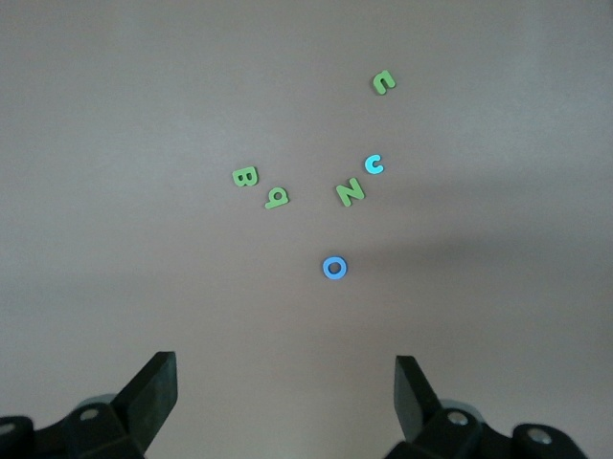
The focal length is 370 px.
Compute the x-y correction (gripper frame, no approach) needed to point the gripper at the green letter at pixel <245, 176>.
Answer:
Left 7.7 centimeters, up 11.0 centimeters
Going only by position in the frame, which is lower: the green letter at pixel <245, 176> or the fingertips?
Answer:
The fingertips
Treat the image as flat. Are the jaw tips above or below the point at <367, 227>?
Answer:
Below
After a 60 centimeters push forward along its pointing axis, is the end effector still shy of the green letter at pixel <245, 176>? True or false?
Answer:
False
